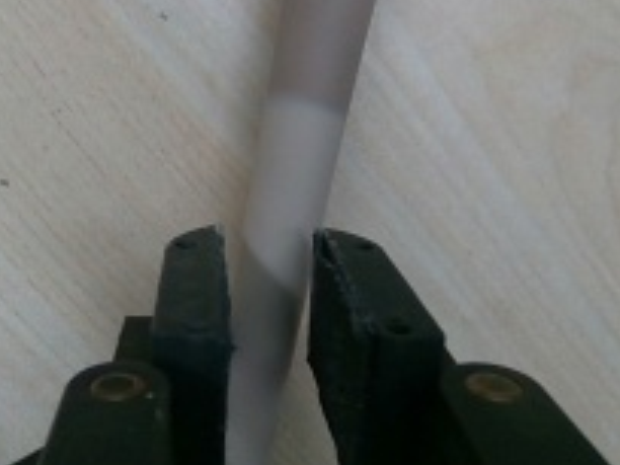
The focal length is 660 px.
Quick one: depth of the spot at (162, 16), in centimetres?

12.2

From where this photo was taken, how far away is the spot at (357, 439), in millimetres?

78

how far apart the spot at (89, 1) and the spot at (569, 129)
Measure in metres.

0.100

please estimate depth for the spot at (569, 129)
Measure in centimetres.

14.7

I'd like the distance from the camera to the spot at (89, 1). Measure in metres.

0.119

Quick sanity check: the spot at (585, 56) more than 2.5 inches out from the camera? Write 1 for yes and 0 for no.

1

